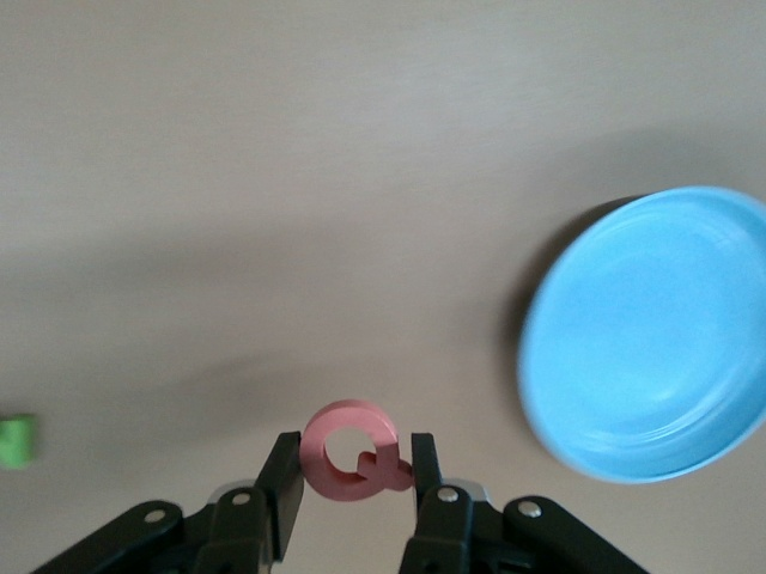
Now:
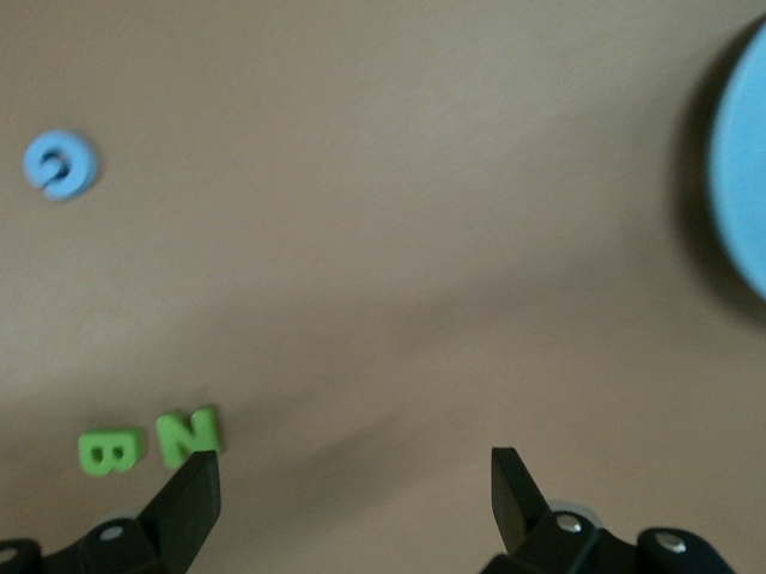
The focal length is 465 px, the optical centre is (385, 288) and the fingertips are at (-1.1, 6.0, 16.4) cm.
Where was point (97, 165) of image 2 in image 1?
out of view
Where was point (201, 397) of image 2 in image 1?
[20, 405]
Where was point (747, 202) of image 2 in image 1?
[550, 349]
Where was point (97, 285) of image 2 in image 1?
out of view
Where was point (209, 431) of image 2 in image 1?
[22, 441]
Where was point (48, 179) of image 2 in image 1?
out of view
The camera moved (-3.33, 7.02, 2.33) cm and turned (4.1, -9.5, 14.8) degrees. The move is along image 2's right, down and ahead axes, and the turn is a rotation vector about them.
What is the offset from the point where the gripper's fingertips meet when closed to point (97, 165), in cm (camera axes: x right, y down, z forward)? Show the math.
Match in image 1: out of view, so can't triangulate
Depth by eye ≈ 24.7 cm
Right of the camera ≈ -15.5 cm
Down from the camera ≈ -6.6 cm
From the fingertips = (right, down, depth) - fingertips = (-15.5, -6.6, 24.7) - (-1.1, 6.0, 16.4) = (-14.4, -12.6, 8.3) cm
Would the fingertips close on that exact spot? no
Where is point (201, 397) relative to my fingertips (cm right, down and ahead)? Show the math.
Match in image 1: (20, 405)
Lens distortion: small
Without the rotation = (20, 405) rotated by (-4.1, 9.5, -14.8) degrees = (164, 501)
Shift in y = 501 - 397 = 104 px
Pixels from centre = 501 - 288 = 213 px
Depth = (focal length * move down - pixels from centre * move ahead) / shift = (465 * 7.02 - 213 * 2.33) / 104 = (3264.3 - 496.29) / 104 = 2768.01 / 104 = 26.6 cm
Right of the camera = (x - centre x) * depth / focal length = (201 - 385) * 26.6 / 465 = -10.5 cm
Down from the camera = (y - centre y) * depth / focal length = (397 - 288) * 26.6 / 465 = 6.2 cm
From the fingertips = (right, down, depth) - fingertips = (-10.5, 6.2, 26.6) - (-1.1, 6.0, 16.4) = (-9.4, 0.2, 10.2) cm
Would the fingertips close on that exact spot? no
